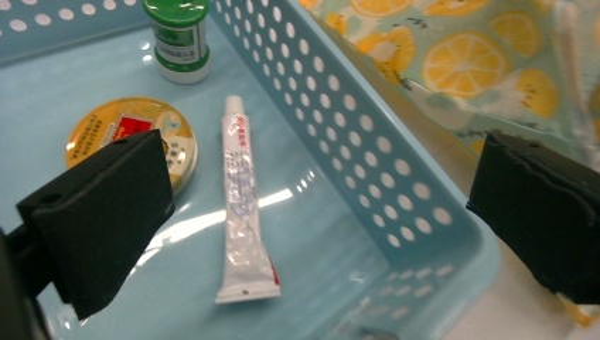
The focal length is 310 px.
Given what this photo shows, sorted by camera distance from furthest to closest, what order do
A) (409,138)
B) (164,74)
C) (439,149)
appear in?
(439,149) > (164,74) > (409,138)

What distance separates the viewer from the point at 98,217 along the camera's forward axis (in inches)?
2.39

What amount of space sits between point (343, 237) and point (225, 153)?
0.09 metres

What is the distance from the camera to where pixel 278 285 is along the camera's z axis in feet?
0.55

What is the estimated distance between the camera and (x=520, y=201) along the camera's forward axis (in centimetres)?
7.2

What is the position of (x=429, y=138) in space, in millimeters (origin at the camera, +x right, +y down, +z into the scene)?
(107, -26, 253)

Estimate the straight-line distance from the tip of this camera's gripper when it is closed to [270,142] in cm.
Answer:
12.0

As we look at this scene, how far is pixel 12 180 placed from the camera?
0.594 ft

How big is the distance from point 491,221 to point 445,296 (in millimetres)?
50

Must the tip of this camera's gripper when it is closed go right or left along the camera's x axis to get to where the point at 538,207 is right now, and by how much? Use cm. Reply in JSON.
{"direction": "right", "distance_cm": 4.7}

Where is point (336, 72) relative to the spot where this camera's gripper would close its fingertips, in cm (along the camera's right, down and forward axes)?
(1.5, -4.8, 5.8)

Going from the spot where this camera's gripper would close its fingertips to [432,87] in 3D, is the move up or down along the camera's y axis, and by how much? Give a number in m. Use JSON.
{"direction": "up", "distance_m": 0.052}

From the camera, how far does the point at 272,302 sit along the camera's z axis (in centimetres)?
17.7

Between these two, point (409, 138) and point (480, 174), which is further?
point (409, 138)

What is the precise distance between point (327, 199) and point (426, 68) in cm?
11.4

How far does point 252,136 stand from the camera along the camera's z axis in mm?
223

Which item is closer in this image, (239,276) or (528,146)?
(528,146)

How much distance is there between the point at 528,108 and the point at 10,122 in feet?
1.04

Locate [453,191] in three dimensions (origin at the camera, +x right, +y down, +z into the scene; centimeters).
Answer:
(6.9, 1.0, 13.7)

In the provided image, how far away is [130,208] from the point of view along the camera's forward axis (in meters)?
0.07

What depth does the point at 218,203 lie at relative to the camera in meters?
0.20

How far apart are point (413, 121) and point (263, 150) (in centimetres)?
13.0

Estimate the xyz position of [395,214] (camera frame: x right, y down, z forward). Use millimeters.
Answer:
(54, 25, 173)

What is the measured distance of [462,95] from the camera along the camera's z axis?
197 millimetres

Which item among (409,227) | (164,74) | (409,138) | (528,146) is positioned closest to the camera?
(528,146)

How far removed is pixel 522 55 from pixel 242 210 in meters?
0.19

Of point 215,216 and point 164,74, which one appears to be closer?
point 215,216
